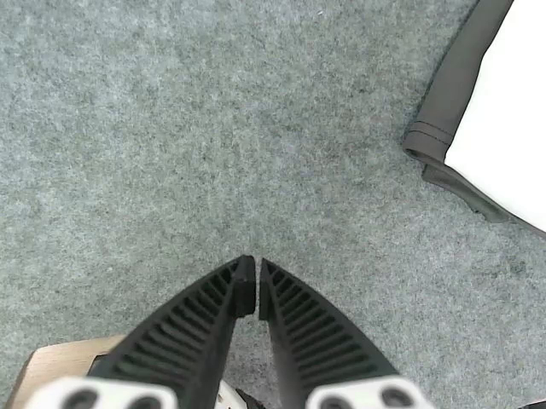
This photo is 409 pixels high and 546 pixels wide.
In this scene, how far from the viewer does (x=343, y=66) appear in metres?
0.251

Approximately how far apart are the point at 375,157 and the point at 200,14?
0.142 m

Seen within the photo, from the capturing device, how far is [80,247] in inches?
9.13

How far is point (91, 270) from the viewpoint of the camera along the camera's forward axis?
233mm

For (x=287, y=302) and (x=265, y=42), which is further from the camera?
(x=265, y=42)

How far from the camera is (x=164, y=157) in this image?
0.776ft

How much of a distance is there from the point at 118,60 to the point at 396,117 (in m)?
0.179

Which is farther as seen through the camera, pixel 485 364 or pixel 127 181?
pixel 485 364

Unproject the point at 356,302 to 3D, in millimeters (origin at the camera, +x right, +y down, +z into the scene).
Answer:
(51, 66, 260)

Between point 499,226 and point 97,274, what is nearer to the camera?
point 97,274

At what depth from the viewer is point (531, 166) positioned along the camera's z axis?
23.6 centimetres

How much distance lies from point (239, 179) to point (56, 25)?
0.137 metres

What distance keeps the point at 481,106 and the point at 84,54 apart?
0.239 m

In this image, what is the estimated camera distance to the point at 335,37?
24.9 cm

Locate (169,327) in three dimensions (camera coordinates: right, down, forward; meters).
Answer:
(-0.027, 0.030, 0.094)

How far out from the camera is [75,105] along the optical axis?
227 mm

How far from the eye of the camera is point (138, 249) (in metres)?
0.236

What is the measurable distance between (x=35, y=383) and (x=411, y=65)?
314 mm

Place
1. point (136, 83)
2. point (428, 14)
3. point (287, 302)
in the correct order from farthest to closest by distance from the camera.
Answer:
1. point (428, 14)
2. point (136, 83)
3. point (287, 302)

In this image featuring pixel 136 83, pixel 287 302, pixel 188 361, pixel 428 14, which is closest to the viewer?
pixel 188 361

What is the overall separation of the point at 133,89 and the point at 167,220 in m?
0.081

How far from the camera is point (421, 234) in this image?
26.8cm

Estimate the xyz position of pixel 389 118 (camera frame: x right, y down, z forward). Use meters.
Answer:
(0.073, -0.058, 0.259)
